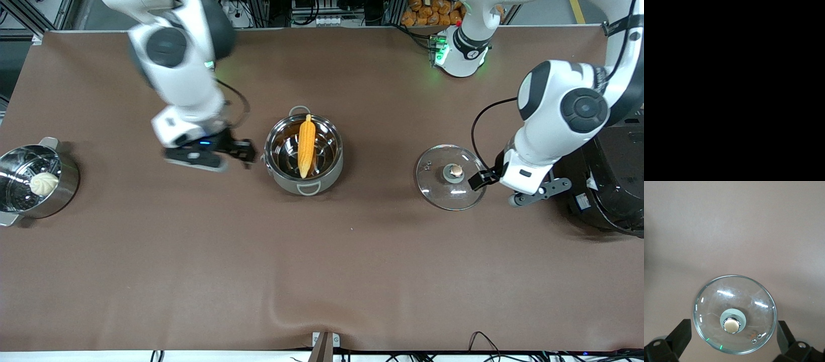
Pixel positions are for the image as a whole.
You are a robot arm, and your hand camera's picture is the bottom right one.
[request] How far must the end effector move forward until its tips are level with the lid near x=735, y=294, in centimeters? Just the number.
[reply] 24.8
